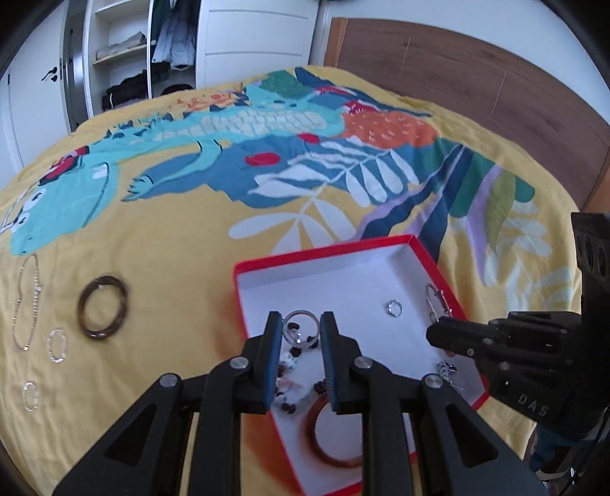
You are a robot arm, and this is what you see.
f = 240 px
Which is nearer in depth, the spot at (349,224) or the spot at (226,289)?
The closer one is the spot at (226,289).
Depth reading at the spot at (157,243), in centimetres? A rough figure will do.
The camera is 24 centimetres from the spot at (157,243).
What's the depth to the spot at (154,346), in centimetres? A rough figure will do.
About 17 centimetres.
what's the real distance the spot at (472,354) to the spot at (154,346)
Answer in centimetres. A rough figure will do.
Just about 24 centimetres.
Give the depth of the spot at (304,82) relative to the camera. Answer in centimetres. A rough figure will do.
72 centimetres from the camera.
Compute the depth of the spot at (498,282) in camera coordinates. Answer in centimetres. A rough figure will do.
I'd say 26 centimetres.
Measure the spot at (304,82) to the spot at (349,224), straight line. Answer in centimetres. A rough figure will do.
Approximately 76 centimetres.
